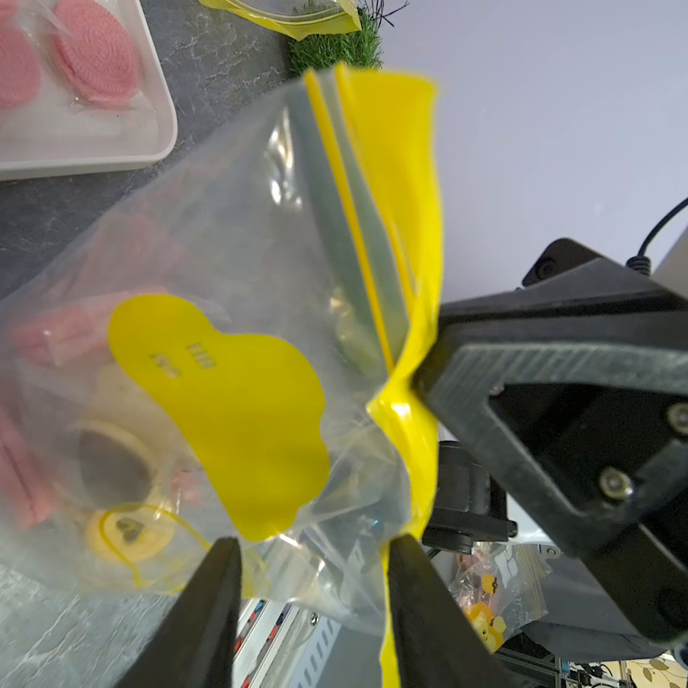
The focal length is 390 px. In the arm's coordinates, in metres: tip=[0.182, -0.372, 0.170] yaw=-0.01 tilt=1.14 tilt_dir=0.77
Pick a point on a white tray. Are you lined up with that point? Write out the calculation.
White tray: pixel (56, 137)
Where the gripper would land, going straight down: (31, 502)
Gap right in the image ≈ -0.018 m (measured parallel to the ground, though from here the point appears right of the landing spot)
Gap up in the image ≈ 0.159 m
Image right, in the arm's axes = (cos(yaw), sin(yaw)) = (cos(-0.01), sin(-0.01)) = (1.000, -0.010)
Image up, in the arm's axes = (-sin(yaw), cos(yaw)) = (0.010, 1.000)
Move = gap right · image right + gap up · image up = -0.018 · (1.000, -0.010) + 0.159 · (0.010, 1.000) = (-0.016, 0.159) m
Goal = tip + move = (0.182, -0.372) + (-0.016, 0.159) = (0.166, -0.213) m
Length of the move = √((-0.016)² + 0.159²) = 0.160 m
Lined up (within 0.02 m)? 0.160 ≥ 0.02, so no
